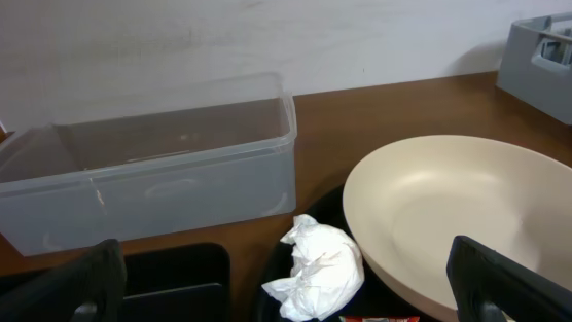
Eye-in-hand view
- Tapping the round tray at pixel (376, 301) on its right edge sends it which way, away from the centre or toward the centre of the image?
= toward the centre
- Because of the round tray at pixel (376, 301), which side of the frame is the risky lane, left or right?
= right
